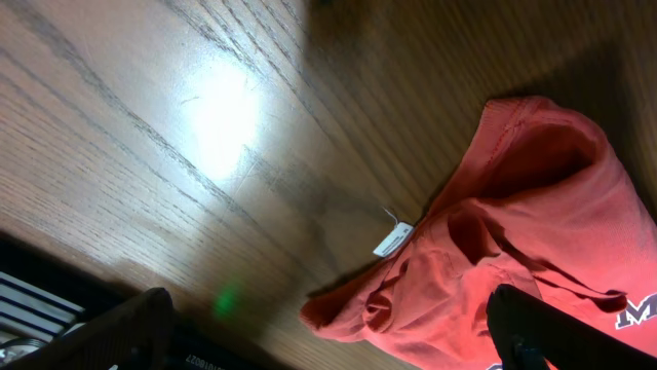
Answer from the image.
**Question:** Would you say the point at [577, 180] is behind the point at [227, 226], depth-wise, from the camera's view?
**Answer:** Nope

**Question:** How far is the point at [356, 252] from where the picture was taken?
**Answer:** Approx. 22.1 cm

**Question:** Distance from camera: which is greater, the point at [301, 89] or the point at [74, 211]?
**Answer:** The point at [74, 211]

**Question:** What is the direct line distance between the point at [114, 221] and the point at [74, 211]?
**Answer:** Approx. 2.3 cm

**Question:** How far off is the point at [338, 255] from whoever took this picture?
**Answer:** Approx. 22.3 cm

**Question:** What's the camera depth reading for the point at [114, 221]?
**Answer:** Approx. 20.6 cm

